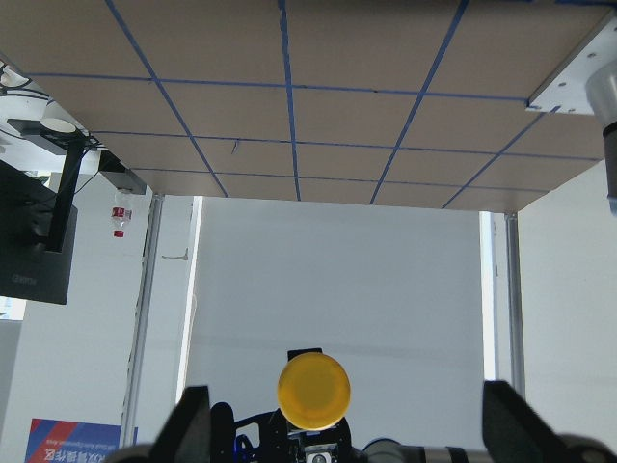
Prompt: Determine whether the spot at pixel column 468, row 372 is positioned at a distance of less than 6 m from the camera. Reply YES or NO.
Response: YES

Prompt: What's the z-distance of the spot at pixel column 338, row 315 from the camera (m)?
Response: approximately 2.57 m

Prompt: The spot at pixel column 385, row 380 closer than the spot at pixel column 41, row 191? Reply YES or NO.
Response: NO

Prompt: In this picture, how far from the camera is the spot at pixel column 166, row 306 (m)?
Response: approximately 2.56 m

